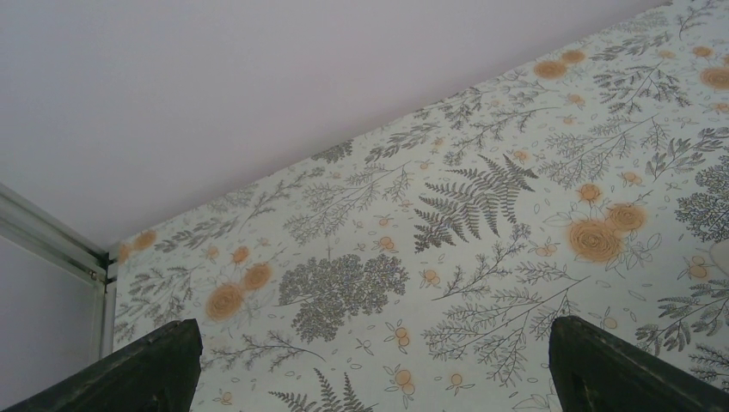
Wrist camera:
- How far in the gripper's pointing direction does the flowered cloth @ [481, 197] lie beyond the fingertips (millimeters)? Number only.
= 290
- Could you work out how far sideways the hand needs to shift to line up with the flowered cloth @ [481, 197] (millimeters)? Number only. Count right as positive.
= +117
